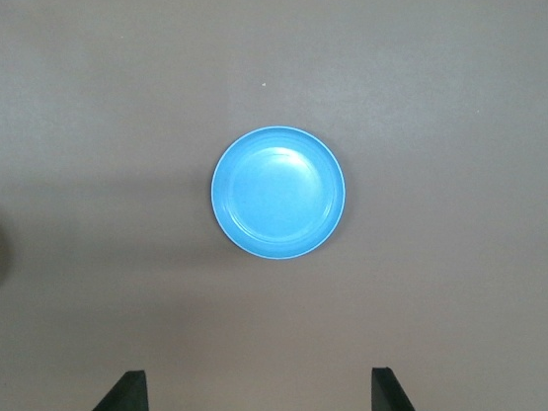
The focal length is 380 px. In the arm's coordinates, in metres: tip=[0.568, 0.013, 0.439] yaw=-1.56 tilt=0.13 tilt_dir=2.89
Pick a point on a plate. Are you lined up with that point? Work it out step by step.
Plate: pixel (278, 192)
Going straight down, the gripper lands at: (283, 208)
Gap right in the picture ≈ -0.007 m
Gap up in the picture ≈ 0.025 m
Picture right, in the arm's axes = (cos(yaw), sin(yaw)) = (cos(-1.56), sin(-1.56)) = (0.011, -1.000)
Picture up, in the arm's axes = (-sin(yaw), cos(yaw)) = (1.000, 0.011)
Move = gap right · picture right + gap up · picture up = -0.007 · (0.011, -1.000) + 0.025 · (1.000, 0.011) = (0.025, 0.007) m
Target = tip + move = (0.568, 0.013) + (0.025, 0.007) = (0.593, 0.020) m
Length of the move = √(0.025² + 0.007²) = 0.026 m
Lined up (within 0.02 m)? 0.026 ≥ 0.02, so no
